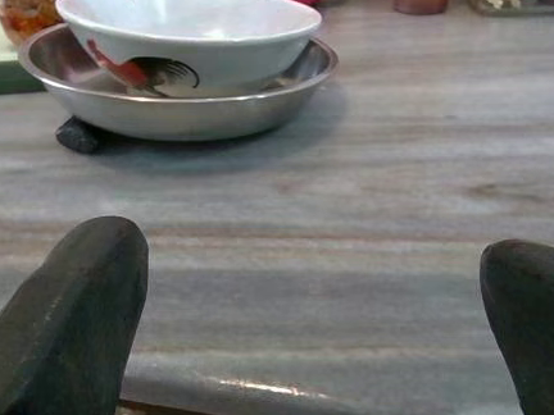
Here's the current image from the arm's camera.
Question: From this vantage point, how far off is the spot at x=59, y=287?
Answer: 72 mm.

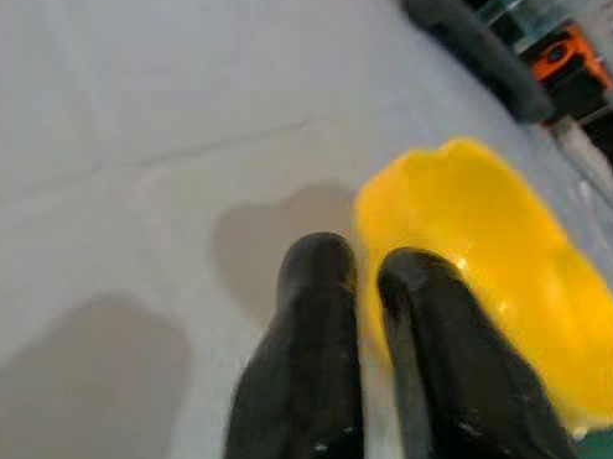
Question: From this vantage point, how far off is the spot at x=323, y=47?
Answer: 276 mm.

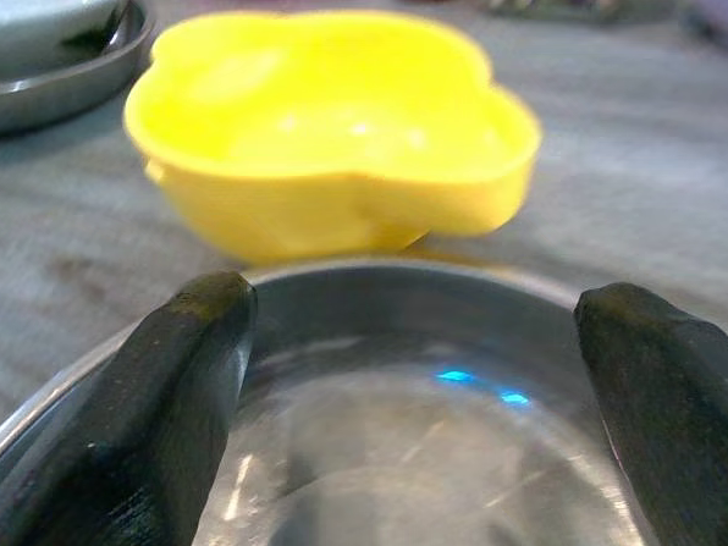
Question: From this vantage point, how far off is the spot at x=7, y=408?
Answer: 130 mm.

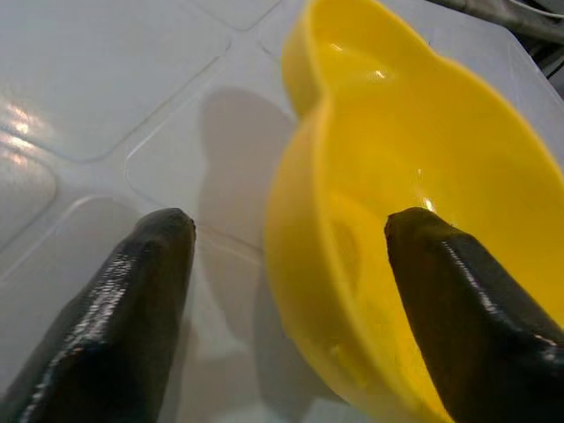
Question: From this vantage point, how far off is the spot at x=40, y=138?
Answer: 103 mm.

